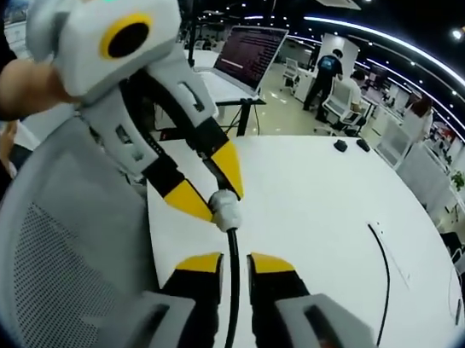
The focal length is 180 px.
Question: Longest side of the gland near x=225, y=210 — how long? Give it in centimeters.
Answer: 3.0cm

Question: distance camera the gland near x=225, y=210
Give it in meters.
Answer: 0.124m

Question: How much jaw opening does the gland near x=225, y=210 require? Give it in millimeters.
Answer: 20mm

